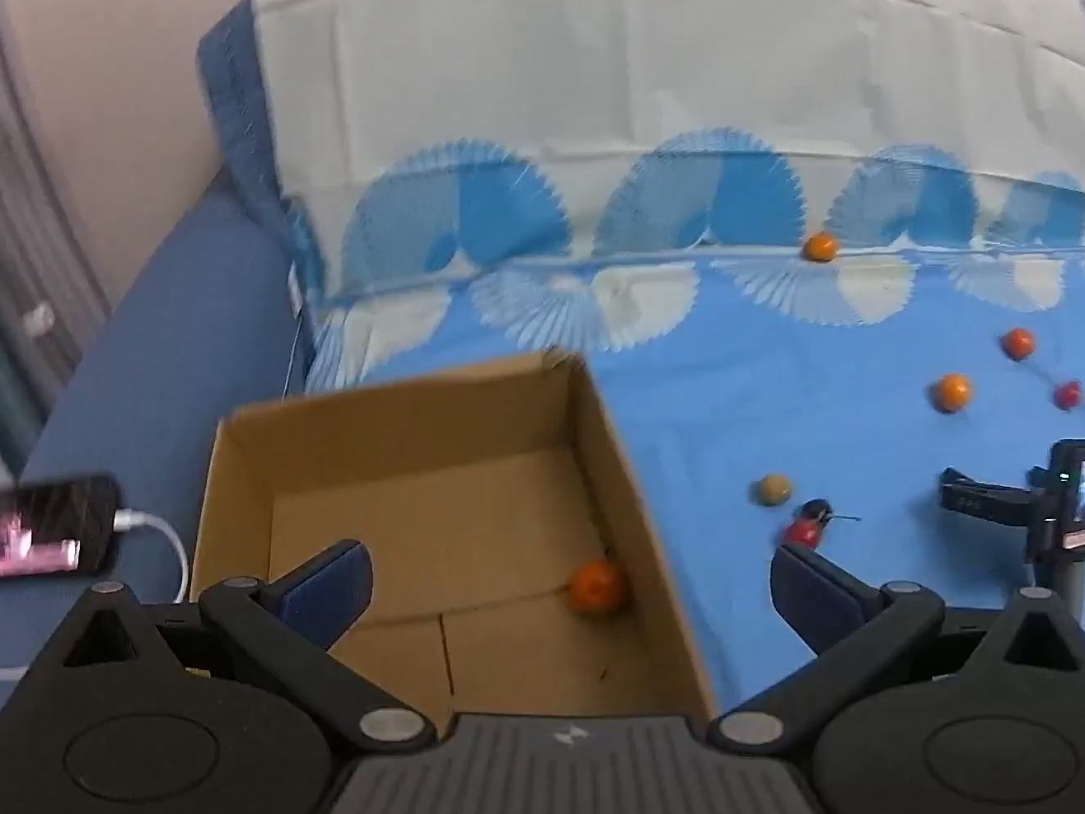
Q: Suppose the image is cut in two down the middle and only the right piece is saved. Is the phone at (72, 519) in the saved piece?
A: no
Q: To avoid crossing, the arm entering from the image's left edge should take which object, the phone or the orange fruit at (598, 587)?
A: the phone
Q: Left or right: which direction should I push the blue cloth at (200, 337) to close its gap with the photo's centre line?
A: right
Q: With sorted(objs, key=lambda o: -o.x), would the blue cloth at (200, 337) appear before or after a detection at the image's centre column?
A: after
